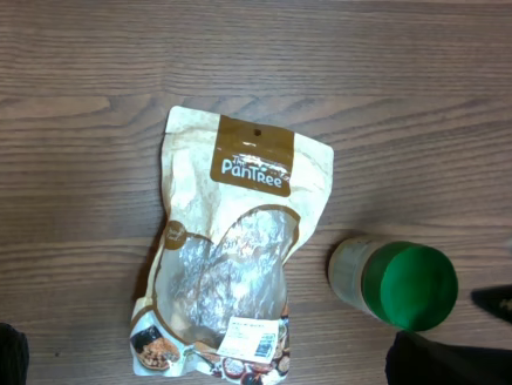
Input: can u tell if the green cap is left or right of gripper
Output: right
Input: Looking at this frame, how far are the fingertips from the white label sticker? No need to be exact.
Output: 23cm
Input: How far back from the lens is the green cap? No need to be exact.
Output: 27cm
